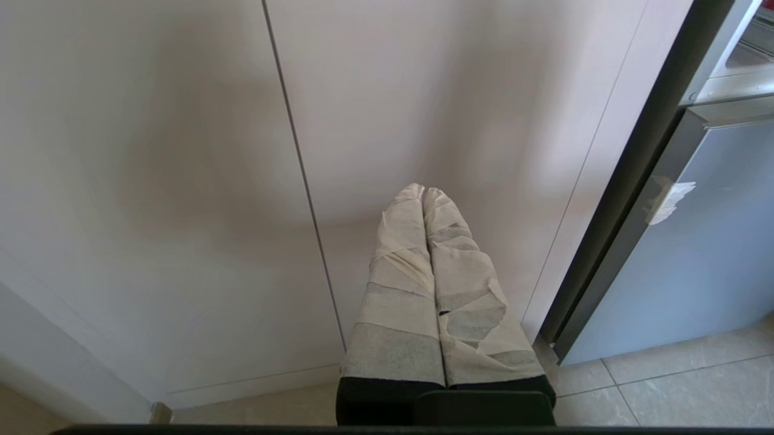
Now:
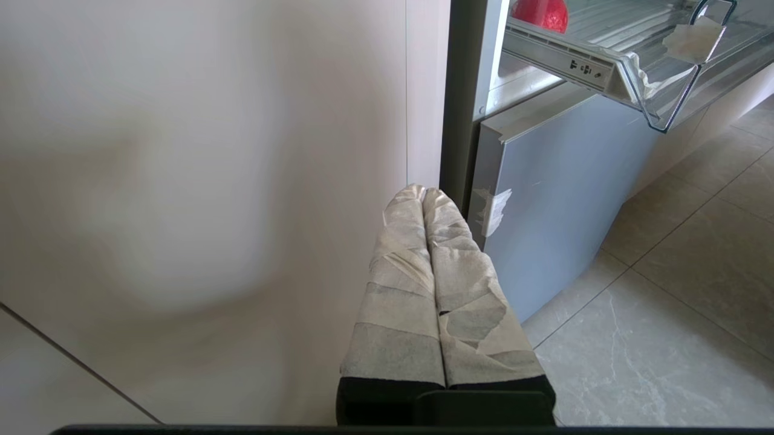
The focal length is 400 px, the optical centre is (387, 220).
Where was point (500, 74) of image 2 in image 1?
[729, 64]
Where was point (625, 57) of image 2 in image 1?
out of view
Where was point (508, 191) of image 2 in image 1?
[691, 183]
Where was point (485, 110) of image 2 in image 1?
[696, 97]
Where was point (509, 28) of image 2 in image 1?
[758, 18]
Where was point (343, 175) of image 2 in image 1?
[541, 120]
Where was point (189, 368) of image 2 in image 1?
[367, 241]
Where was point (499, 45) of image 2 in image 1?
[738, 34]
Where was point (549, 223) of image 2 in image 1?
[723, 243]
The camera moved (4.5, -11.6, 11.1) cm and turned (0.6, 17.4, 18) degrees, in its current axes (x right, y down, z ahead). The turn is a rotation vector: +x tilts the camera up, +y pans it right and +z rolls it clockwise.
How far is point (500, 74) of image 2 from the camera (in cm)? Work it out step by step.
Same point in image 1: (729, 64)
Lens distortion: small
Without the rotation = (729, 64) rotated by (-0.6, -17.4, -18) degrees = (509, 28)
Disparity in y = 28 - 74 = -46 px
Pixels from centre = 28 - 220 = -192 px
Depth = (focal length * move down - pixels from centre * move ahead) / disparity = (400 * (-11.6) - (-192) * 11.1) / (-46) = (-4640 - (-2131.2)) / (-46) = -2508.8 / (-46) = 54.5 cm
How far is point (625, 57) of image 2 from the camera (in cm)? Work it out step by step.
Same point in image 1: out of view, so can't triangulate
Estimated depth: about 44.2 cm
